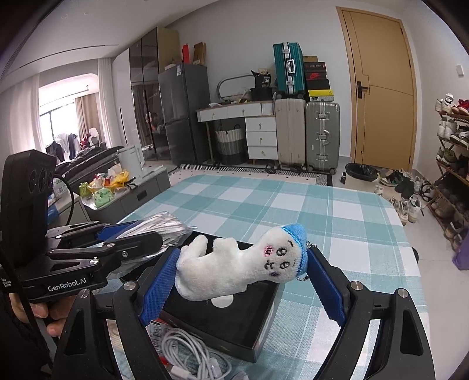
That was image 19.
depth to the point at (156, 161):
2.84m
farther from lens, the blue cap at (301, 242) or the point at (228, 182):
the point at (228, 182)
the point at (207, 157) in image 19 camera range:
2.40m
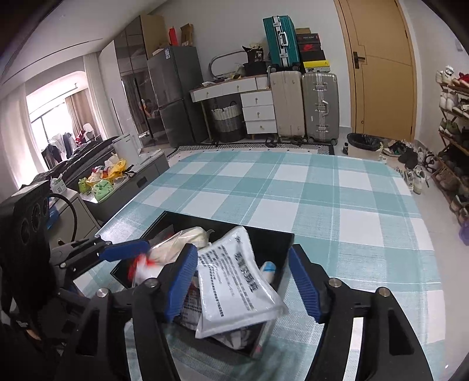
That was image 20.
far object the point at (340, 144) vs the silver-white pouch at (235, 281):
the point at (340, 144)
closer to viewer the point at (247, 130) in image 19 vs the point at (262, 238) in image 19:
the point at (262, 238) in image 19
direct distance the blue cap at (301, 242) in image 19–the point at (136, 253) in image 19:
0.13m
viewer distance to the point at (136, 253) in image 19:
0.13m
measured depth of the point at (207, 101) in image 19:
2.20m
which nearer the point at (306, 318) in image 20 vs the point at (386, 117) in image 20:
the point at (306, 318) in image 20
